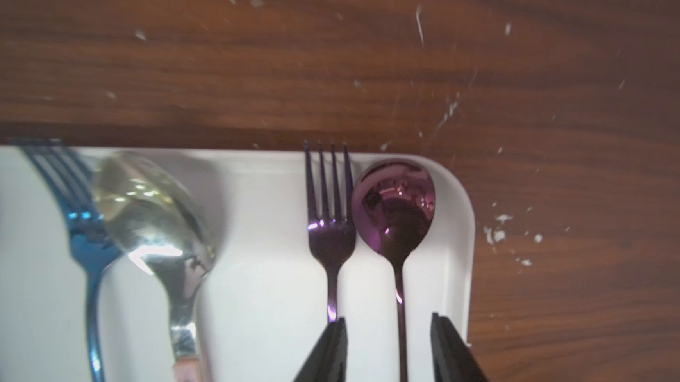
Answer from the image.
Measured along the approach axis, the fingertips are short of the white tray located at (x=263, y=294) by 3.8cm.
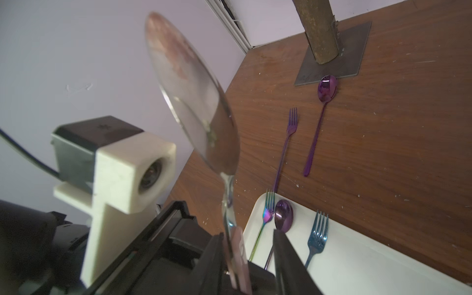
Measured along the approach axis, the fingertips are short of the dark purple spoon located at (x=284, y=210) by 14.7cm.
